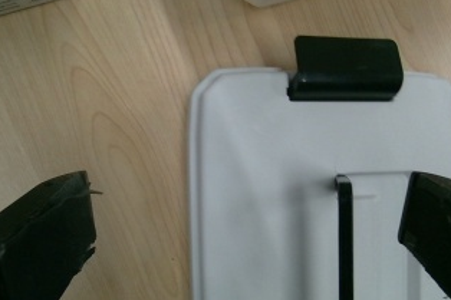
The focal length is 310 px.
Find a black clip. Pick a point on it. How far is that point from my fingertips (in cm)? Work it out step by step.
Where the fingertips would meet: pixel (245, 181), depth: about 11.2 cm
Black clip: pixel (346, 69), depth: about 17.5 cm
Forward = object depth - fingertip depth = 17.5 - 11.2 = 6.3 cm
Right of the fingertips: about 6.2 cm
Down from the fingertips: about -5.9 cm
Straight-line distance = sqrt(forward^2 + right^2 + down^2) = sqrt(6.3^2 + 6.2^2 + (-5.9)^2) = 10.6 cm
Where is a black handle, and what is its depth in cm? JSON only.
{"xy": [345, 256], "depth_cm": 18.1}
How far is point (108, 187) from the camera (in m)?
0.191
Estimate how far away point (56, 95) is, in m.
0.184
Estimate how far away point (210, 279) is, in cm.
18.1
